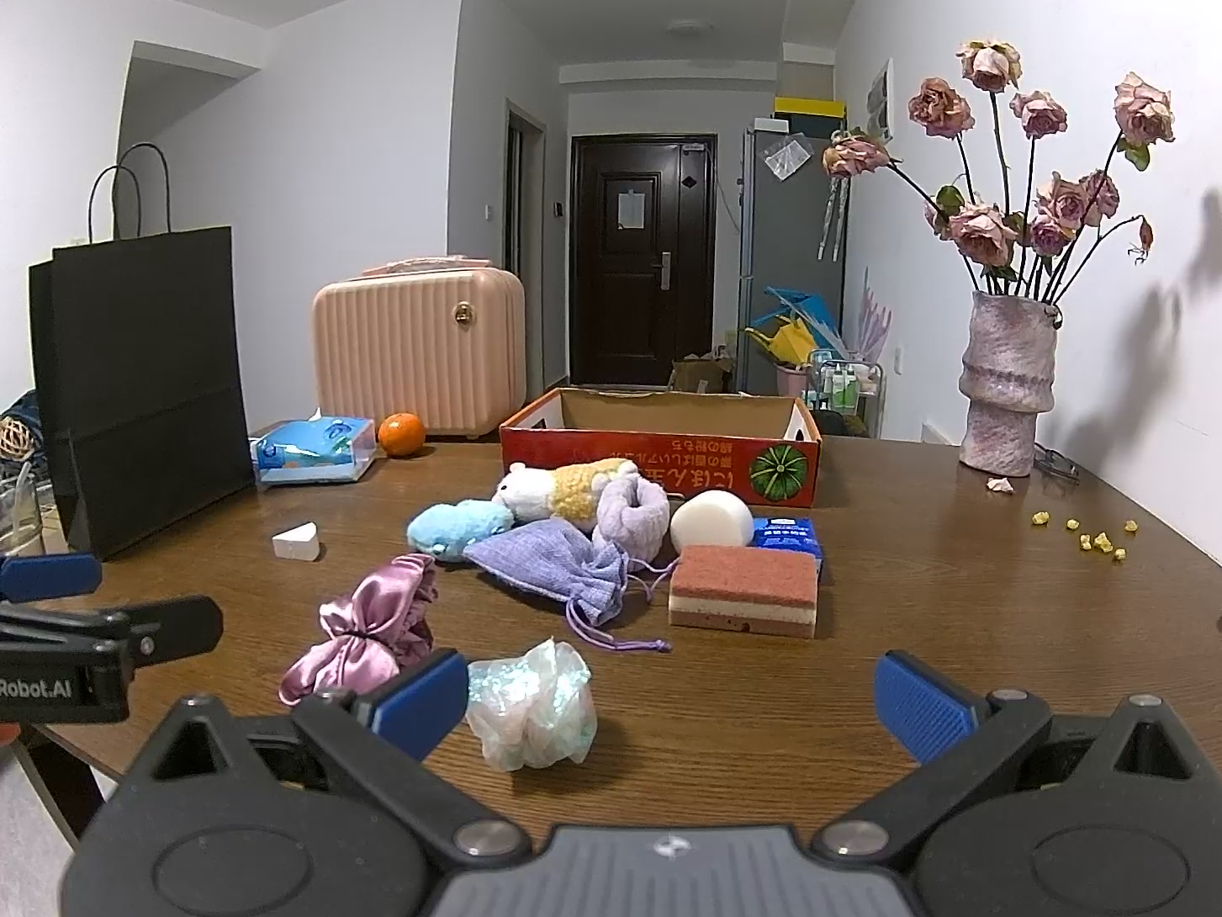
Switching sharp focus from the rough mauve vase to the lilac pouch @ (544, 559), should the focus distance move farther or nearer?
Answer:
Nearer
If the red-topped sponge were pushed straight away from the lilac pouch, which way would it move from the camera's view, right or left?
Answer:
Right
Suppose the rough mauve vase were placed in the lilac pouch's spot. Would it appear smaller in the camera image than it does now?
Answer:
No
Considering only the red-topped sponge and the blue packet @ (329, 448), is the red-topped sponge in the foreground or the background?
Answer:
The foreground
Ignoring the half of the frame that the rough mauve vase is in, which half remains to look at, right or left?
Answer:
Left
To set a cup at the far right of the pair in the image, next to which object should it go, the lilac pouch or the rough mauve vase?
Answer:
The rough mauve vase
